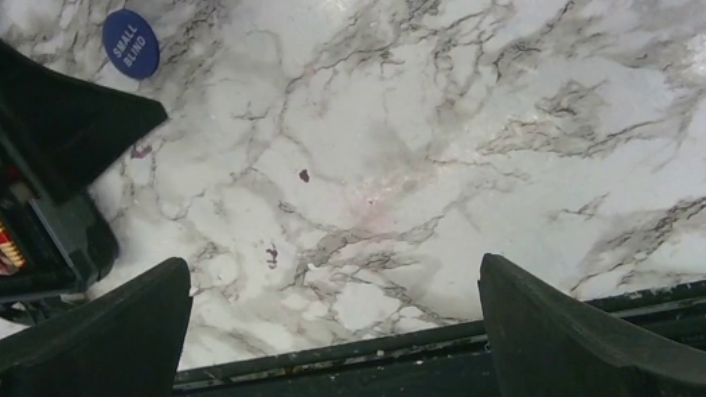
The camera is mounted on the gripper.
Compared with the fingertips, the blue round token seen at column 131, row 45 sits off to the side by 5.9 in to the left.
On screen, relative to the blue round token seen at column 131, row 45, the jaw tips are lower.
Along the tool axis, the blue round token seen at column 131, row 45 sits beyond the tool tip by 9.3 in.
